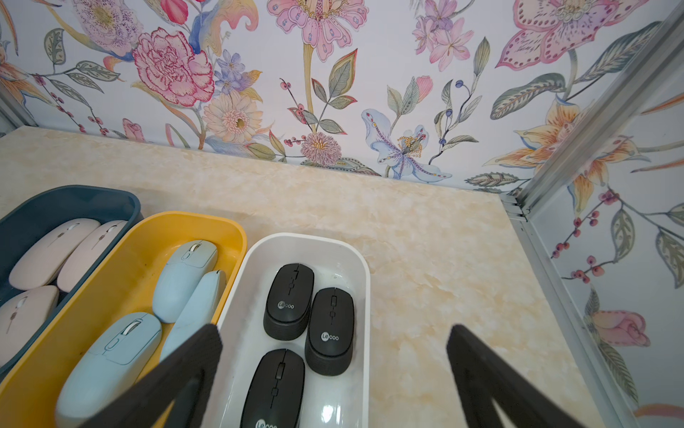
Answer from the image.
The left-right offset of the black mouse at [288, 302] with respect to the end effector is 6.1 centimetres to the left.
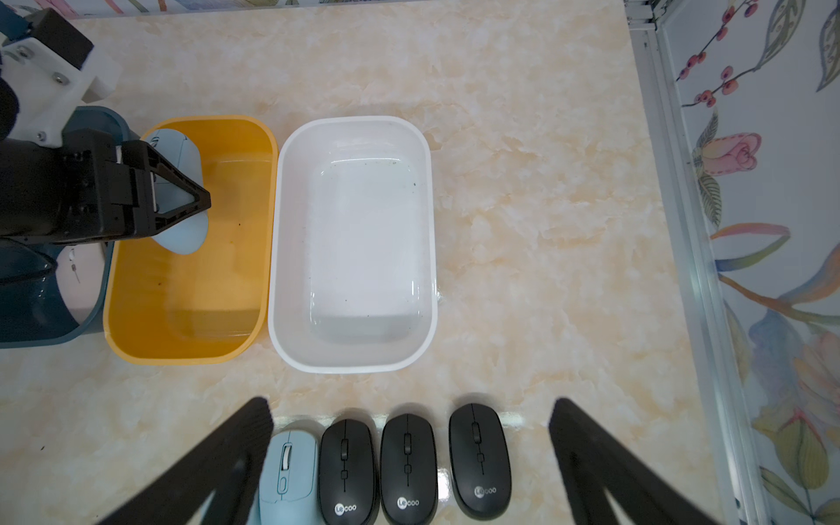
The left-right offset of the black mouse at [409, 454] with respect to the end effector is 0.2 centimetres to the left.
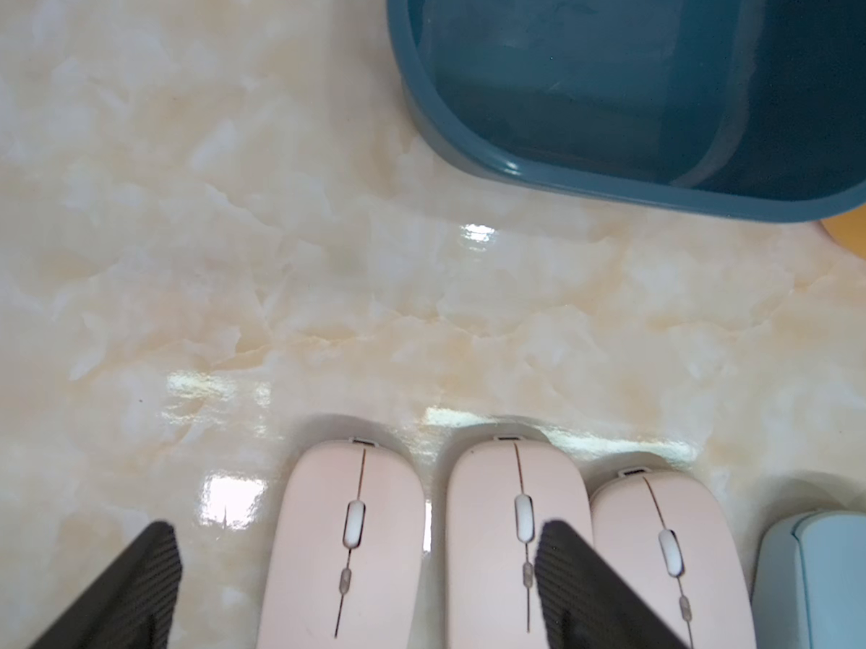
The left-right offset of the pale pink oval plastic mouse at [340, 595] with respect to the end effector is 0.8 centimetres to the left.
